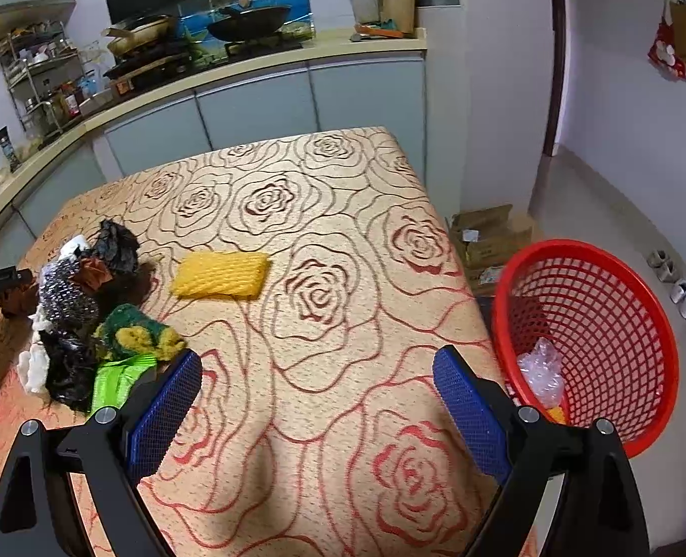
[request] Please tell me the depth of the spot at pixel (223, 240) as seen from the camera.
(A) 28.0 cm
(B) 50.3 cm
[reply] (A)
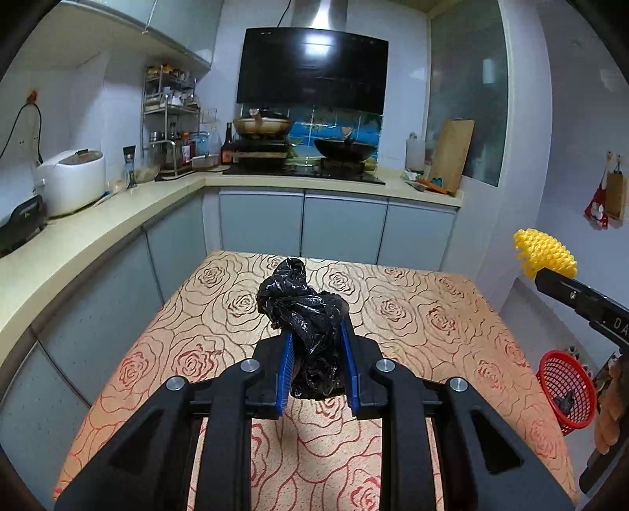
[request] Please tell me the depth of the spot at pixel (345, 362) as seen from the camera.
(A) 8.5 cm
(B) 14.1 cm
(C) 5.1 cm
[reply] (A)
